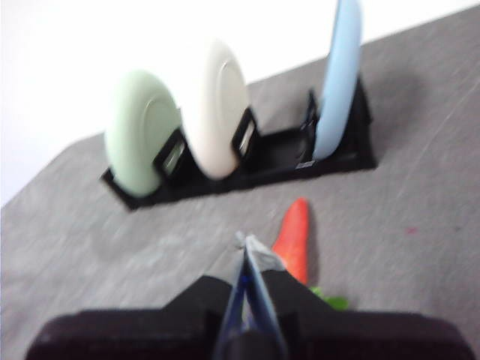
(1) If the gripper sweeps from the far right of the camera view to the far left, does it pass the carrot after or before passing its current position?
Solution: before
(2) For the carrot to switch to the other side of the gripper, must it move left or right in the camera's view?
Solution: left
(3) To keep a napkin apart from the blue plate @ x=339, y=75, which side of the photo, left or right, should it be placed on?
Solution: left
